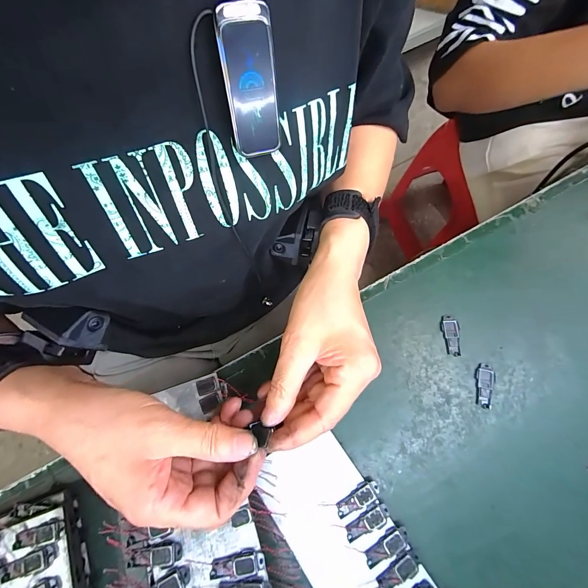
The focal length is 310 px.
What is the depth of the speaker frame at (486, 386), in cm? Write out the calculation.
Opposite edges: (485, 363), (485, 408)
True size ≈ 4.2 cm
Apparent size = 408 - 363 = 45 px
Depth = focal length * true size / apparent size = 310 * 4.2 / 45 = 28.9 cm
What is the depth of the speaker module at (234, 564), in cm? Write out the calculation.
Opposite edges: (209, 572), (265, 563)
True size ≈ 4.1 cm
Apparent size = sqrt((265 - 209)^2 + (572 - 563)^2) = 57 px
Depth = focal length * true size / apparent size = 310 * 4.1 / 57 = 22.3 cm
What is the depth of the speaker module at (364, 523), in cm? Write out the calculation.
Opposite edges: (346, 537), (387, 510)
True size ≈ 4.0 cm
Apparent size = sqrt((387 - 346)^2 + (537 - 510)^2) = 49 px
Depth = focal length * true size / apparent size = 310 * 4.0 / 49 = 25.3 cm
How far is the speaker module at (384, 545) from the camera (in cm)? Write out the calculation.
Opposite edges: (366, 558), (406, 535)
True size ≈ 3.7 cm
Apparent size = sqrt((406 - 366)^2 + (558 - 535)^2) = 46 px
Depth = focal length * true size / apparent size = 310 * 3.7 / 46 = 24.9 cm
